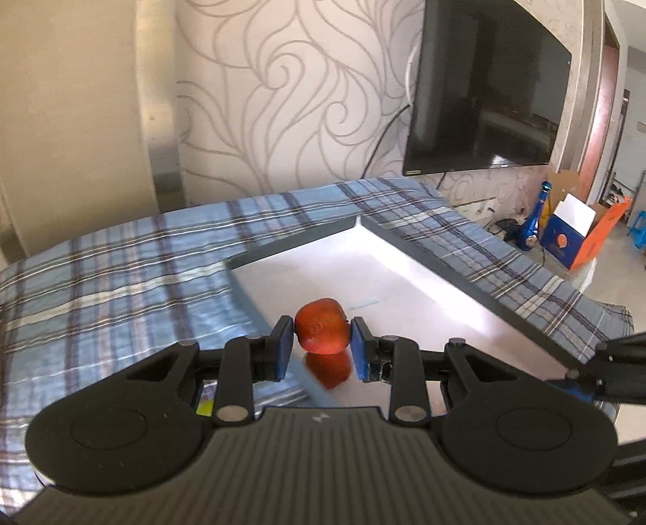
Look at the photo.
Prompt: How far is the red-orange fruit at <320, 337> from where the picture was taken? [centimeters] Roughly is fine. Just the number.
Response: 13

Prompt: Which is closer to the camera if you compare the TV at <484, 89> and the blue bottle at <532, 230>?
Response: TV

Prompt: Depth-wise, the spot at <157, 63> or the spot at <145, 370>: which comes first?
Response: spot at <145, 370>

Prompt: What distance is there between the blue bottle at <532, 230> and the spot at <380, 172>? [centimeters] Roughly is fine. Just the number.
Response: 81

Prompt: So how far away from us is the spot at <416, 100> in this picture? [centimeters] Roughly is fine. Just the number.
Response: 53

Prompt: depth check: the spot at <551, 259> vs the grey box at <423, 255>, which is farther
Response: spot at <551, 259>

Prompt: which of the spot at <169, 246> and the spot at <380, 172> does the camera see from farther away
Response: spot at <380, 172>

